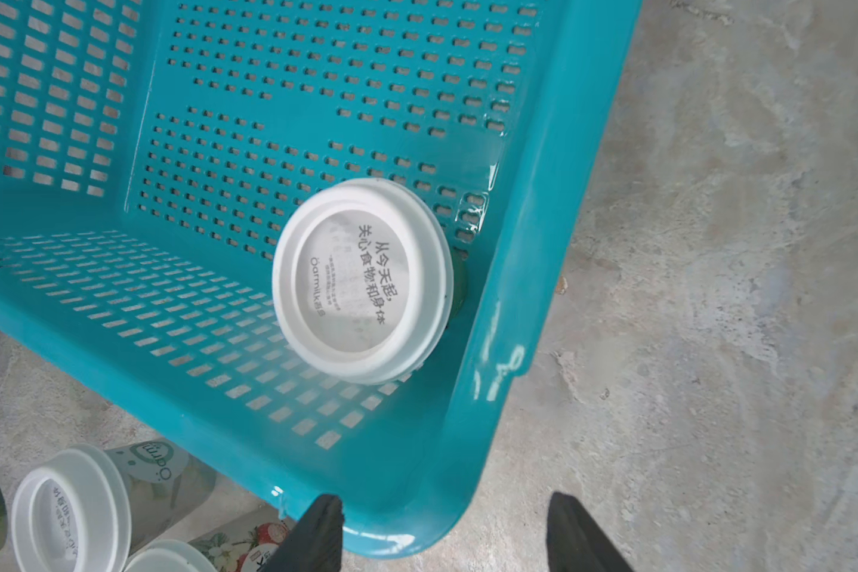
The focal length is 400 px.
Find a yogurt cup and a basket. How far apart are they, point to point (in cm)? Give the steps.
Yogurt cup: at (363, 278), depth ≈ 15.3 cm
Basket: at (184, 64), depth ≈ 29.0 cm
Difference across the image ≈ 21.4 cm
Depth difference = 29.0 - 15.3 = 13.7 cm
Total distance = sqrt(difference across the image^2 + depth difference^2) = sqrt(21.4^2 + 13.7^2) = 25.4 cm
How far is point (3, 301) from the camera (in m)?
0.178
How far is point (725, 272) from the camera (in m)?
0.176
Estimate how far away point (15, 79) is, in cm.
24.7
